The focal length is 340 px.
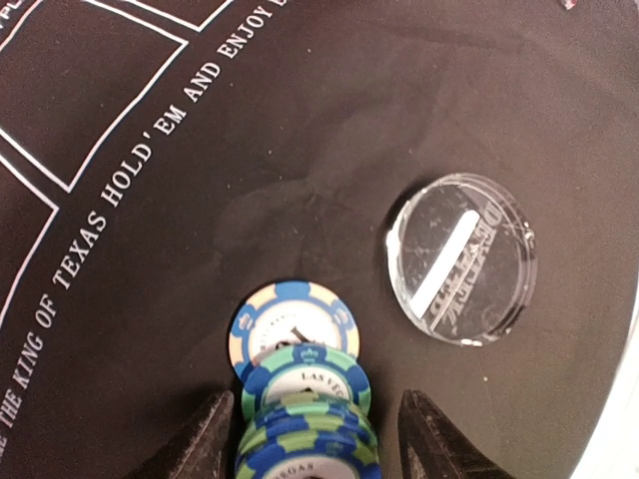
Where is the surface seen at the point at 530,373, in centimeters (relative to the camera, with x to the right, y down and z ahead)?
(8.9, 5.7, 11.4)

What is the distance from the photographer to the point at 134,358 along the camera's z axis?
0.299 ft

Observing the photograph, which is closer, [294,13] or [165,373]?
[165,373]

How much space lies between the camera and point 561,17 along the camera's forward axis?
0.158 meters

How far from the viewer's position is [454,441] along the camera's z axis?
6.3 cm

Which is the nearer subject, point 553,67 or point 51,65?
point 51,65

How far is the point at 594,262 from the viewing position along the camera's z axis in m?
0.129

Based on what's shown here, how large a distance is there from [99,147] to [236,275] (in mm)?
66

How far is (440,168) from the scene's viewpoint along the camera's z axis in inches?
4.68

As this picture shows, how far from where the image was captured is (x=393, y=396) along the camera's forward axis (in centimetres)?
10.4

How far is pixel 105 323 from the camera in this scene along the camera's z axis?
0.091m

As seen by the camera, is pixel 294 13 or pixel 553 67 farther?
pixel 553 67

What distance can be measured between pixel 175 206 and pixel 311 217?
0.043m

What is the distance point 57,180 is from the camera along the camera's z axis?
94 millimetres

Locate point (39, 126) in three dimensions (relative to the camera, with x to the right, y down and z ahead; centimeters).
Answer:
(-10.5, -4.1, 9.5)

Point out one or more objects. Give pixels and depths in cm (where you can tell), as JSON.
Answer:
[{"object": "mat", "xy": [300, 120], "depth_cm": 11.2}, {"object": "clear dealer button", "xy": [461, 257]}]

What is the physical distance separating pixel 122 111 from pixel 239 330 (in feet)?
0.280

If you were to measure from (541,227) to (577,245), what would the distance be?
0.027 metres
